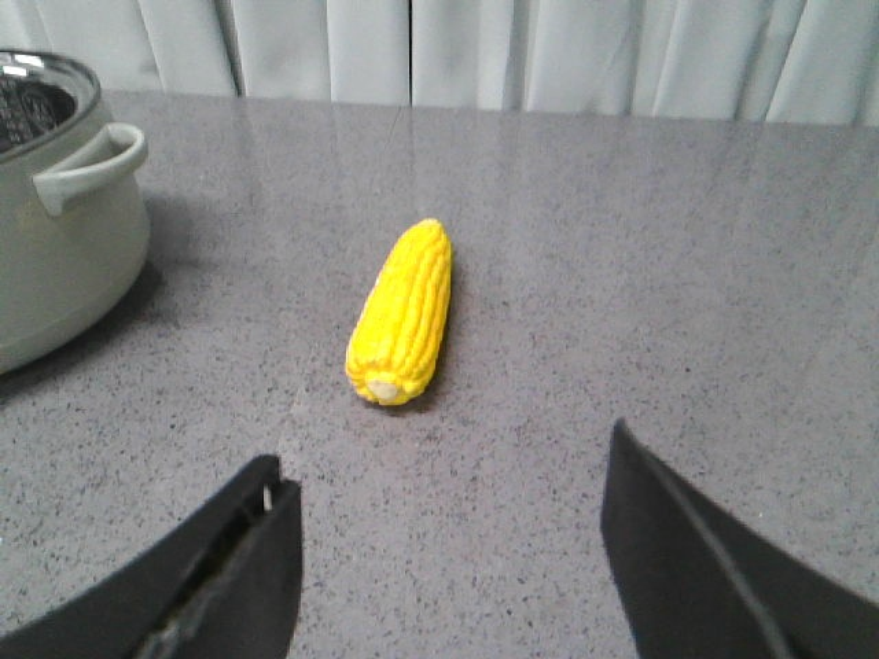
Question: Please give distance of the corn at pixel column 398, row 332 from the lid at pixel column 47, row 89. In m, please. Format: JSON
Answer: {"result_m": 0.296}

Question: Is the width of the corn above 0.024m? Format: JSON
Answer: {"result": true}

